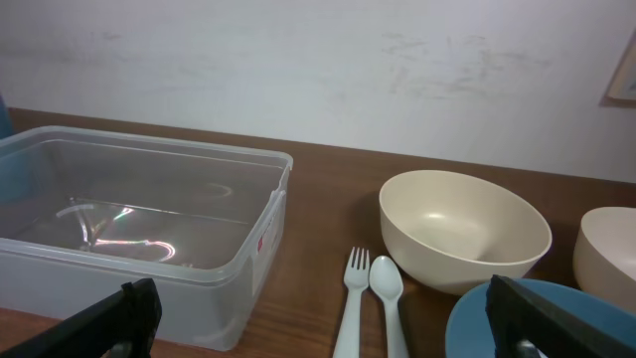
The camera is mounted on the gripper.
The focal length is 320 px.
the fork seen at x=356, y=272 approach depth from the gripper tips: 18.8 centimeters
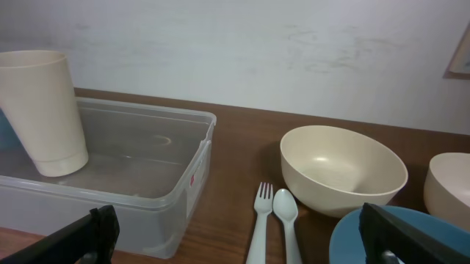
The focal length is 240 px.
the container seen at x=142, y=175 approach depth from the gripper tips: 23.9 centimeters
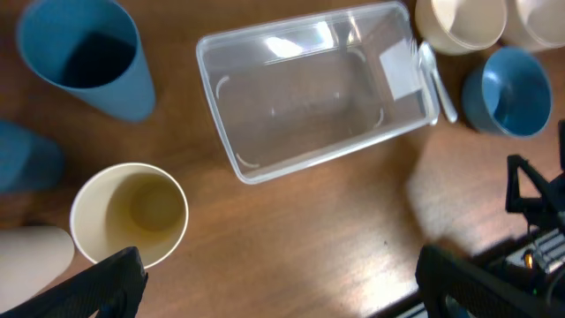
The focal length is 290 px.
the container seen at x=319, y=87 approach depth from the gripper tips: 41.5 centimeters
